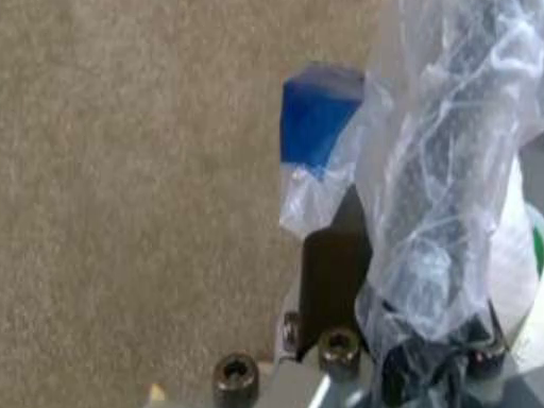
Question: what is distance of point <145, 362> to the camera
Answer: It's roughly 447 millimetres from the lens.

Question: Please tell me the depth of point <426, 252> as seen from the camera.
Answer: 100 millimetres.

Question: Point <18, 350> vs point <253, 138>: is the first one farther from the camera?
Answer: No.

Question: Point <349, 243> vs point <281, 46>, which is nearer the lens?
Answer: Pretty sure it's point <349, 243>.

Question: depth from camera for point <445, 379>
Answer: I'd say 97 millimetres.

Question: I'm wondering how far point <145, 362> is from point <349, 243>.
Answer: Somewhere around 353 millimetres.

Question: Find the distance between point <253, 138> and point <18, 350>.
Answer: I get 249 millimetres.

